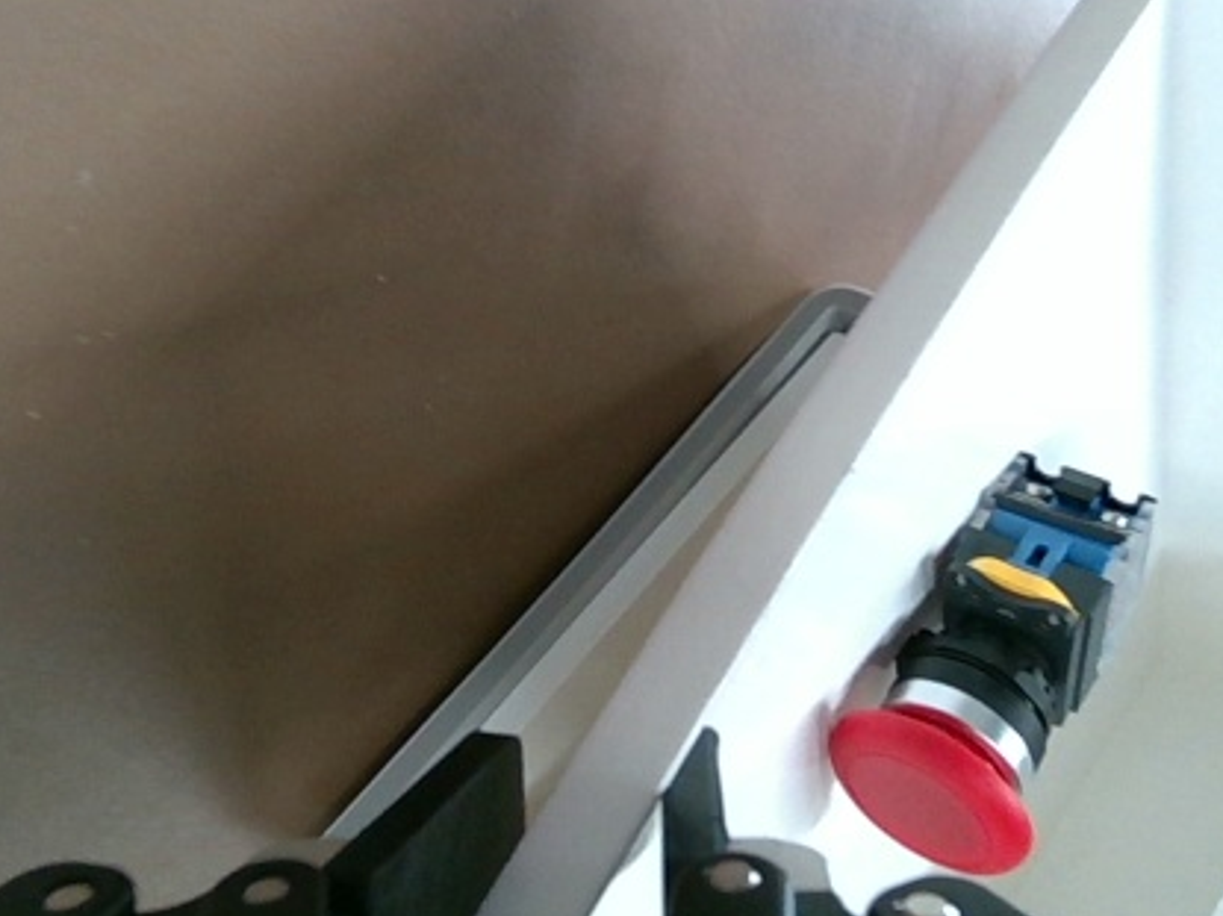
Would the red-capped button at <920, 773> make it through a 2 centimetres-wide passage?
1. Yes 2. No
Answer: 2
